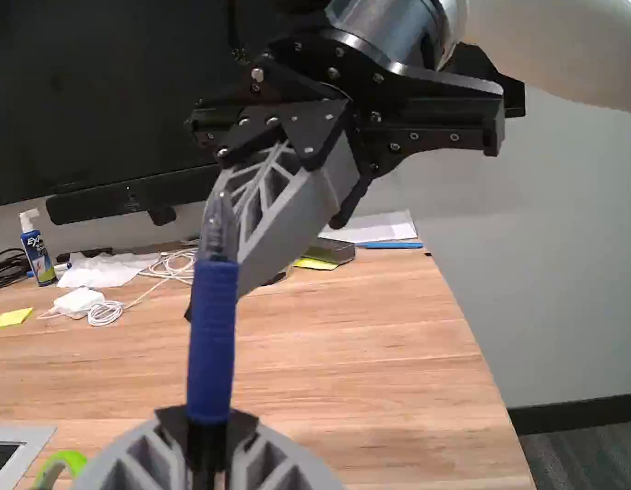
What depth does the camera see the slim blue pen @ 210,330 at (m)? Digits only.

0.099

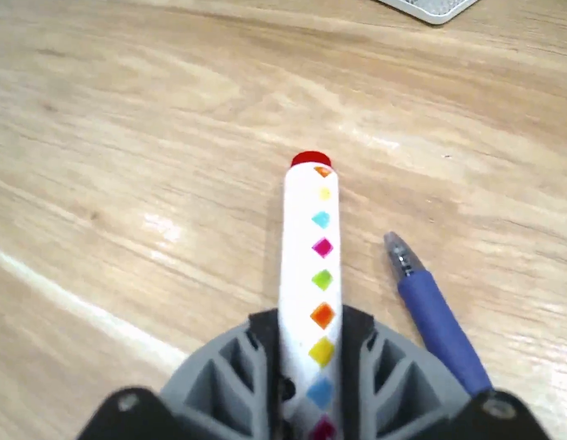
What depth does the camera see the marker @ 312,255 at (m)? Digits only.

0.115

